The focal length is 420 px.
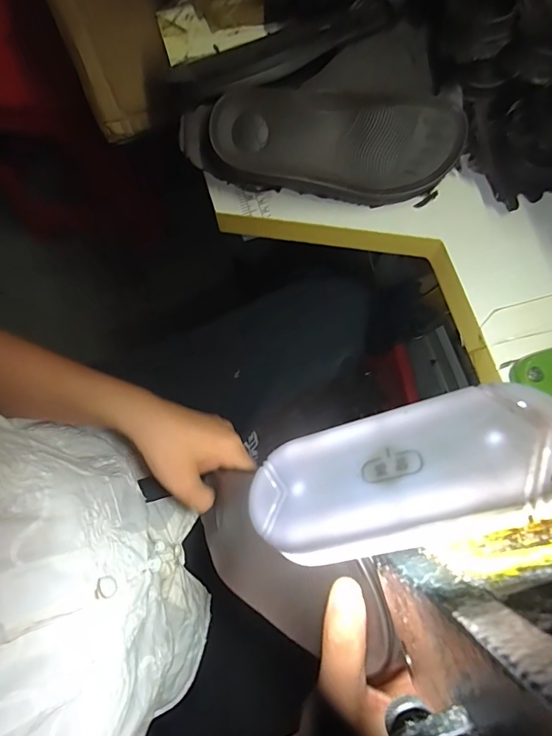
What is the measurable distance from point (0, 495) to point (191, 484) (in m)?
0.16

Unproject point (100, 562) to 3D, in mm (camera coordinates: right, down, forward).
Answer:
(-106, 117, 254)

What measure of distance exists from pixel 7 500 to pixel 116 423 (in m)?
0.13

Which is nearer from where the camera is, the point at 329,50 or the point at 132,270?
the point at 329,50

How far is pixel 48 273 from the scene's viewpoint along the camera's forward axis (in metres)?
1.33

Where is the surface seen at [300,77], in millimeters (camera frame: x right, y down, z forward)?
(24, -285, 416)

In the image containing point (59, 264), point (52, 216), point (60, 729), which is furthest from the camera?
point (59, 264)

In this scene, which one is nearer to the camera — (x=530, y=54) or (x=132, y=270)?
(x=530, y=54)

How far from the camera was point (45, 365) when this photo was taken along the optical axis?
0.36 m

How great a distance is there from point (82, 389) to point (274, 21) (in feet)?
1.46

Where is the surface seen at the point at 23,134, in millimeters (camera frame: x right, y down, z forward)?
(-539, -499, 904)

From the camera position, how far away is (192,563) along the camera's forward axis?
42.5 cm

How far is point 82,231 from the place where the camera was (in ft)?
3.99

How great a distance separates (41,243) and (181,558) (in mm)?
1167

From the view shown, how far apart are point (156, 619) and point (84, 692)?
11.3cm

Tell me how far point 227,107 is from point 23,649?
0.42 m

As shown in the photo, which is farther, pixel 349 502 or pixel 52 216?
pixel 52 216

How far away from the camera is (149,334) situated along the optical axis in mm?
1542

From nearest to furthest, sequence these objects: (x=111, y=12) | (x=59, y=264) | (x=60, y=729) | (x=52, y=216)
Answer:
(x=60, y=729)
(x=111, y=12)
(x=52, y=216)
(x=59, y=264)

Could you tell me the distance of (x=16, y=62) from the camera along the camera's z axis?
0.75 meters

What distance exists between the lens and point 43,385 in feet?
1.15

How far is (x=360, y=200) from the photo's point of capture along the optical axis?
417 millimetres

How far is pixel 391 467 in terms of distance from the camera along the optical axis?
101 millimetres
